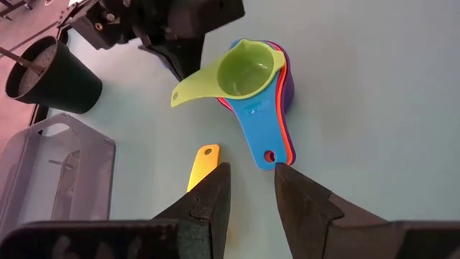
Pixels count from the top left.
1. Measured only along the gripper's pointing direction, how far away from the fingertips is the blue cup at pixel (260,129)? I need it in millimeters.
98 millimetres
